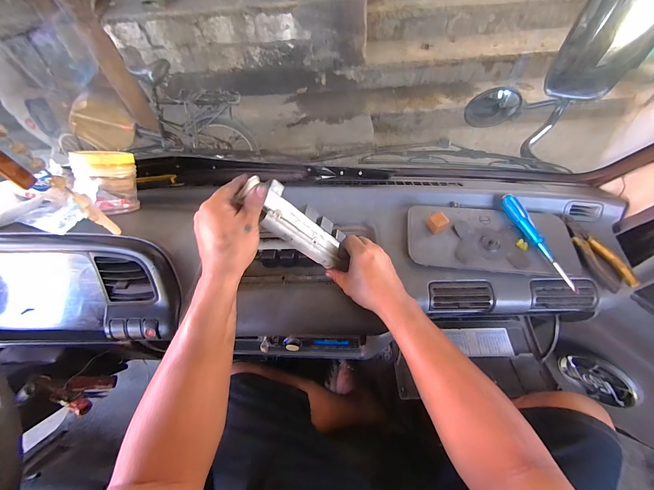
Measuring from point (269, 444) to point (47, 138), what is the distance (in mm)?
744

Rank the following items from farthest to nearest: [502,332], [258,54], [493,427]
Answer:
[258,54]
[502,332]
[493,427]

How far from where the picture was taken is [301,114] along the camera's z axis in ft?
8.33

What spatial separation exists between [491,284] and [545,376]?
33.8 centimetres

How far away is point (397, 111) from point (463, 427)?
2.68 meters

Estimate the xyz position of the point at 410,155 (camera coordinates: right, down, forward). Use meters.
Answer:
(0.189, -0.202, 0.658)

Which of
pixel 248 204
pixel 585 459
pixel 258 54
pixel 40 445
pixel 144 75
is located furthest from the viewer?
pixel 258 54

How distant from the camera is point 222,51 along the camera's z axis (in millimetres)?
2386

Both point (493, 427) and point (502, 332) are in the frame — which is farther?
point (502, 332)

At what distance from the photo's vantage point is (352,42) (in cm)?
238.8

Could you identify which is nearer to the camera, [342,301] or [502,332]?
[342,301]

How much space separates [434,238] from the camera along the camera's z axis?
535 mm

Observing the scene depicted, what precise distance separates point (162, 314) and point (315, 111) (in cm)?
243.9

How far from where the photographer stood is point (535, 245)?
1.659 feet

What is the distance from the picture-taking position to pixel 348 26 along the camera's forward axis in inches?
90.40

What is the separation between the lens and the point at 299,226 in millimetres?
470

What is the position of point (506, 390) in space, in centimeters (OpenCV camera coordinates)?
(41.2, 33.3, 66.6)

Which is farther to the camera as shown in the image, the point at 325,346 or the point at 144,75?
the point at 144,75

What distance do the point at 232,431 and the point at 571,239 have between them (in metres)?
0.71

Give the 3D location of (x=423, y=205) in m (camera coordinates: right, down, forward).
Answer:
(0.190, -0.079, 0.574)

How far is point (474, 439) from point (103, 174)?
68.5 centimetres

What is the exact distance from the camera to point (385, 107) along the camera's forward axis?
2600 mm

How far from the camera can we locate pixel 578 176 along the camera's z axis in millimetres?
628
